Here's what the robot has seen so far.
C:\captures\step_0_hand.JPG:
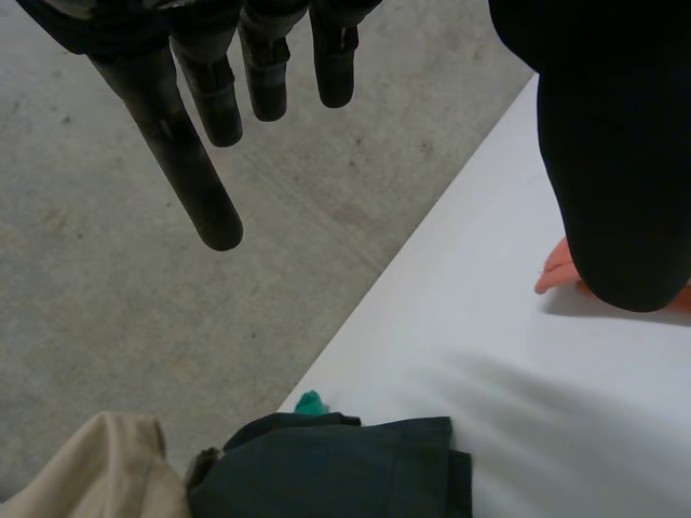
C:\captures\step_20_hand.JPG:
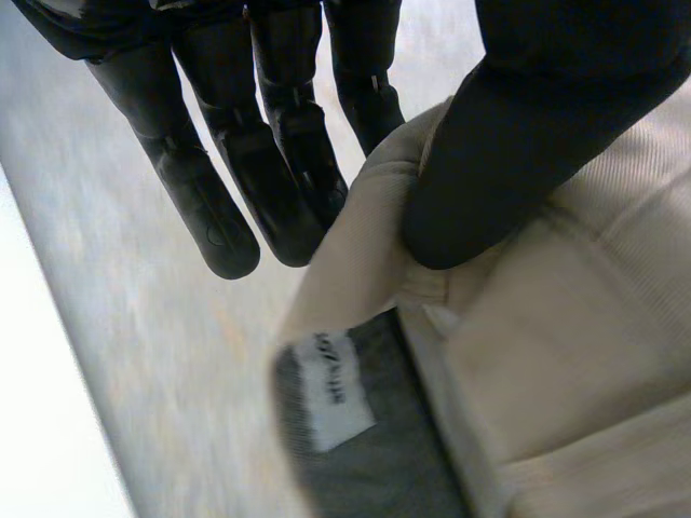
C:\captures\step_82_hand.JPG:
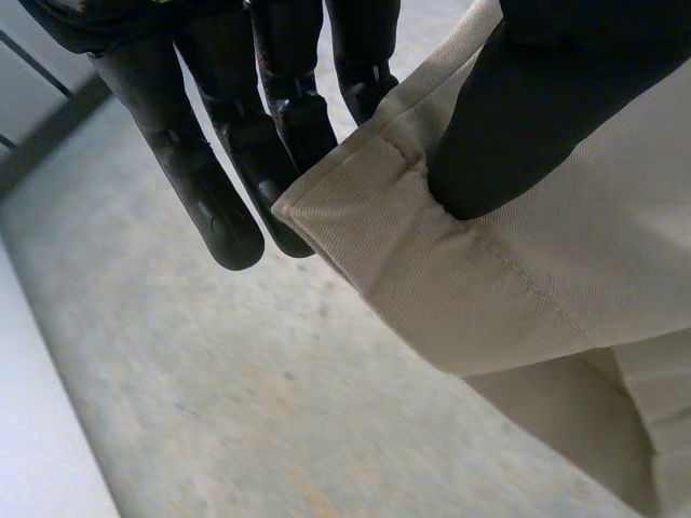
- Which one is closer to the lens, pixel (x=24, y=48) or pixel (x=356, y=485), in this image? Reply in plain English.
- Pixel (x=356, y=485), it seems.
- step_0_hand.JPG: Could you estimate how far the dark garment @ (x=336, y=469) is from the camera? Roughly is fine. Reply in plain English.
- 10 inches, roughly.
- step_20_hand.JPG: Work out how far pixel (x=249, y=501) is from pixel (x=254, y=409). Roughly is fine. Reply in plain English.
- The distance is about 4 inches.
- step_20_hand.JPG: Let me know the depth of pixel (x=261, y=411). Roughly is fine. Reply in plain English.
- Roughly 23 inches from the viewpoint.
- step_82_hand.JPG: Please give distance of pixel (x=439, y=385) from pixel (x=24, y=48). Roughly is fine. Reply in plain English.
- That's roughly 45 inches.
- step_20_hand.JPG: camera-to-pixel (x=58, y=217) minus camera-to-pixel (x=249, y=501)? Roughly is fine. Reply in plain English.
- 8 inches behind.
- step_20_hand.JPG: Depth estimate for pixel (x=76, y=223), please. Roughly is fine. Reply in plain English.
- About 29 inches from the camera.
